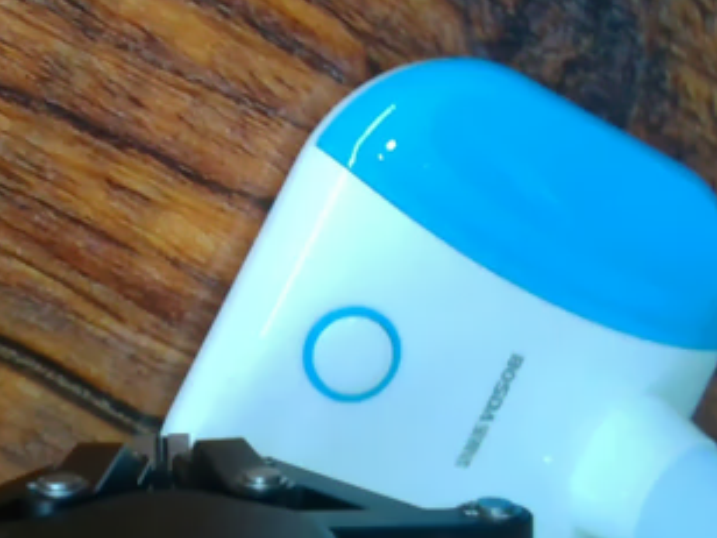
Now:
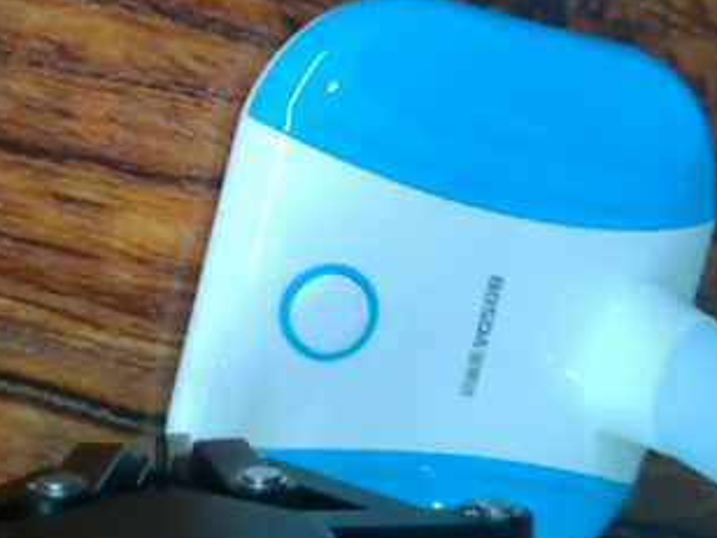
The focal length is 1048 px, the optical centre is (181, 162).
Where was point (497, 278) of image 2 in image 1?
[517, 357]
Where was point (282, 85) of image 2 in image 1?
[354, 123]
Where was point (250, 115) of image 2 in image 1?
[316, 144]
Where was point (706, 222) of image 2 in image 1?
[716, 350]
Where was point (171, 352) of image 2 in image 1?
[182, 359]
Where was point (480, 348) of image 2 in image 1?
[486, 422]
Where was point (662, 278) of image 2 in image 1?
[667, 394]
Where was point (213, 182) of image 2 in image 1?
[262, 202]
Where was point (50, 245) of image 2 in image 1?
[91, 227]
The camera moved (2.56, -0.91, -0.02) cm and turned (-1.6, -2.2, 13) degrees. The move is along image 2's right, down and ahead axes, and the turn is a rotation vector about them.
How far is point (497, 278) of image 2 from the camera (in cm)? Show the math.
Same point in image 1: (517, 357)
Lens distortion: small
Without the rotation = (517, 357) rotated by (1.6, 2.2, -13) degrees = (593, 244)
Shift in x = 593 - 497 = 96 px
Pixels from centre = 593 - 181 = 412 px
Depth = (focal length * move right - pixels from centre * move ahead) / shift = (1048 * 2.56 - 412 * (-0.02)) / 96 = (2682.88 - (-8.24)) / 96 = 2691.12 / 96 = 28.0 cm
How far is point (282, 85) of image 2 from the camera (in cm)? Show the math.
Same point in image 1: (354, 123)
Lens distortion: small
Without the rotation = (354, 123) rotated by (1.6, 2.2, -13) degrees = (379, 51)
Shift in x = 379 - 282 = 97 px
Pixels from centre = 379 - 181 = 198 px
Depth = (focal length * move right - pixels from centre * move ahead) / shift = (1048 * 2.56 - 198 * (-0.02)) / 97 = (2682.88 - (-3.96)) / 97 = 2686.84 / 97 = 27.7 cm
